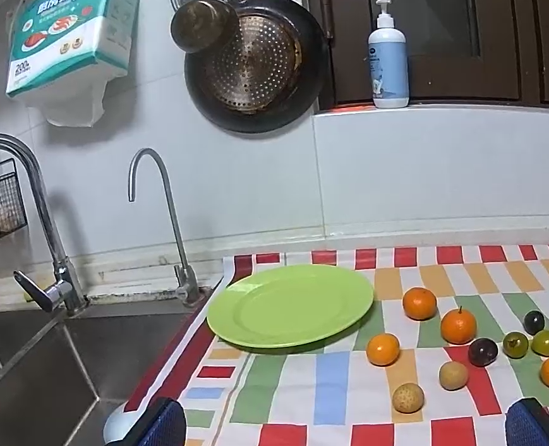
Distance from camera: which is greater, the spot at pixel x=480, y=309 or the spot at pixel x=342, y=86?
The spot at pixel x=342, y=86.
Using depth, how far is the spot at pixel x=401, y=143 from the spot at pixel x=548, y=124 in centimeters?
Around 26.0cm.
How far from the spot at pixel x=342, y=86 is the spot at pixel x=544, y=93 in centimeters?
Around 37.2cm.
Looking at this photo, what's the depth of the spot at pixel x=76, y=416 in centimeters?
Around 63.2cm.
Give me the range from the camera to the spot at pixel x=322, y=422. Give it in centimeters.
Around 30.0cm.
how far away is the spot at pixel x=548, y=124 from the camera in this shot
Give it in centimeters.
Around 51.5cm.
